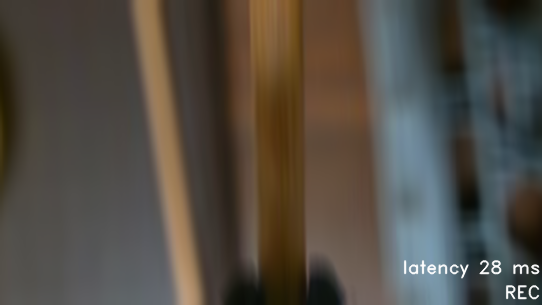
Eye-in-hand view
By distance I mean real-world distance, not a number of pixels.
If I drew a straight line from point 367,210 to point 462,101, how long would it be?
68 mm
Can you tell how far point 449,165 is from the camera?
283 mm
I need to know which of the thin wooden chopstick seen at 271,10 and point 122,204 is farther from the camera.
point 122,204
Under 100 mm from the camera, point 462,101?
no
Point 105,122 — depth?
303 mm
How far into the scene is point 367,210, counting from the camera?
294 mm
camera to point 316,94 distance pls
296 mm
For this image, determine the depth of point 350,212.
295 mm
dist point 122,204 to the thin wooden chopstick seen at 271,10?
238 mm
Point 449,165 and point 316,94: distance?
71 mm
